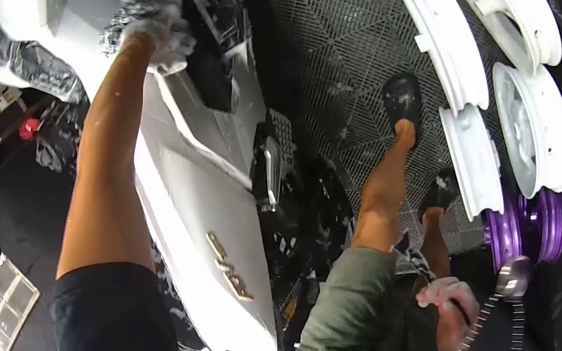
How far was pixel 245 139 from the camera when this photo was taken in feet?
1.736

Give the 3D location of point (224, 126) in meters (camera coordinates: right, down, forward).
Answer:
(-0.106, -0.092, 0.504)

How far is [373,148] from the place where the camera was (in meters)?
1.033

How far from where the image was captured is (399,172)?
2.339ft

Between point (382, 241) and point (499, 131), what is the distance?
71.5cm

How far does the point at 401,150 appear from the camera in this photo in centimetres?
78.9

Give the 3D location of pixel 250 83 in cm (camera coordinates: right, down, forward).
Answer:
(-7.0, -20.8, 59.7)

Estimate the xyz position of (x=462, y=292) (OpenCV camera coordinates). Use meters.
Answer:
(0.258, 0.161, 0.304)

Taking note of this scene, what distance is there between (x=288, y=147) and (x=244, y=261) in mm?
371

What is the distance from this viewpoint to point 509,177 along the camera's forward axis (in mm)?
800

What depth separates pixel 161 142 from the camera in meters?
0.437

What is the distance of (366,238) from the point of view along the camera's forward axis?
0.506 meters

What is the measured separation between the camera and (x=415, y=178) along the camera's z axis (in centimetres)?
103.3

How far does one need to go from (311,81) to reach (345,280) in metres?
0.692

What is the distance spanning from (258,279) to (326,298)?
0.132 metres

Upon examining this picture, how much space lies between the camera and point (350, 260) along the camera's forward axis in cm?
48.8

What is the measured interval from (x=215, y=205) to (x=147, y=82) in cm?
26.1

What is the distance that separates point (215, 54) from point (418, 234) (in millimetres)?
1146
